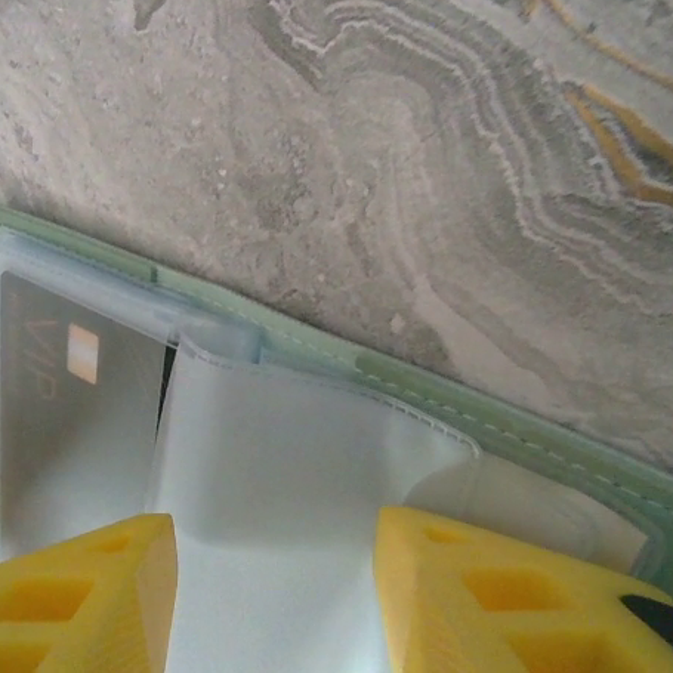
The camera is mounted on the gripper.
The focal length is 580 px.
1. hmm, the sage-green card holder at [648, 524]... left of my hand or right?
I'm going with right.
